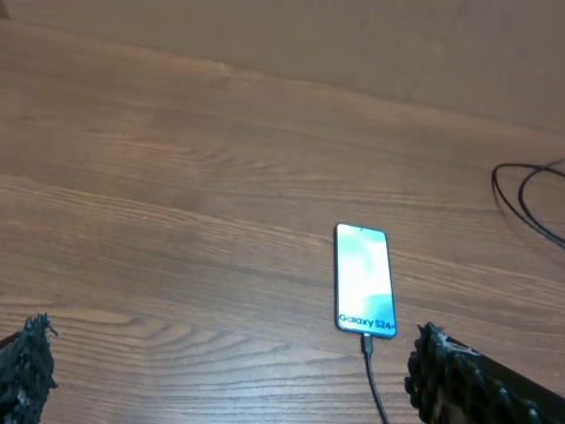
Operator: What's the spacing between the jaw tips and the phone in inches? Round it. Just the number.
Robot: 17
